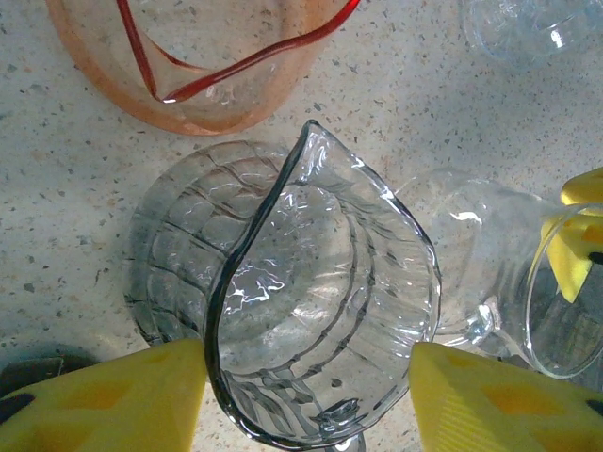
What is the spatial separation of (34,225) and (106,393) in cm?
11.1

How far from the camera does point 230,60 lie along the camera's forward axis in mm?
172

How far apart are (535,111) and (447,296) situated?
0.156 meters

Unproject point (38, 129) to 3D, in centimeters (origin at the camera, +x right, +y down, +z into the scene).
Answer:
(-10.4, -3.8, 14.3)

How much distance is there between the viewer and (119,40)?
15.1 cm

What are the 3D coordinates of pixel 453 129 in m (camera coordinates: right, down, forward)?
(0.100, -0.063, 0.239)

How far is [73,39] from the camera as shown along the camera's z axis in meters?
0.144

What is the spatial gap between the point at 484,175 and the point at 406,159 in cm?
7.3

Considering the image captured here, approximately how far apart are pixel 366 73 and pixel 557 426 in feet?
0.620

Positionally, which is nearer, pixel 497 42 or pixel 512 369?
pixel 512 369

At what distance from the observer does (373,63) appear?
206 mm

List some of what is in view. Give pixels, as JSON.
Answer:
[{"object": "clear ribbed dripper", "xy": [320, 311]}]

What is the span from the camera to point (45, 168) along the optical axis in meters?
0.146

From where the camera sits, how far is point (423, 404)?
0.273 ft

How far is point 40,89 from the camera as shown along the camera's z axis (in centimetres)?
14.2

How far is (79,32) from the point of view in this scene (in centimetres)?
14.4

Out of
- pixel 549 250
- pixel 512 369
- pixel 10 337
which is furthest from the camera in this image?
pixel 549 250

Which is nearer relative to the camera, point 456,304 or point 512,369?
point 512,369
